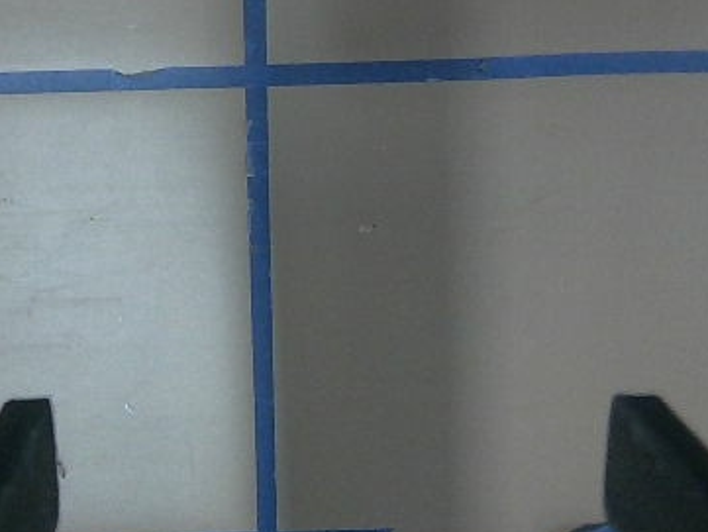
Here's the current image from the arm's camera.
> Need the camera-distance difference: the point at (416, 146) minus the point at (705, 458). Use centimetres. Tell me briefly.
The point at (416, 146) is 29.8cm farther back.
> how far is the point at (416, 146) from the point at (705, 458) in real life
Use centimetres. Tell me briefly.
It's about 31.0cm.
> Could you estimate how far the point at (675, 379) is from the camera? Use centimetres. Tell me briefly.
The point at (675, 379) sits about 47.8cm away.
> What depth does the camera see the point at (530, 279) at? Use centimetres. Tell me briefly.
It's 45.3cm away.
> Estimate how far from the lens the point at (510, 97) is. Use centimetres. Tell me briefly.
Maybe 42.4cm.
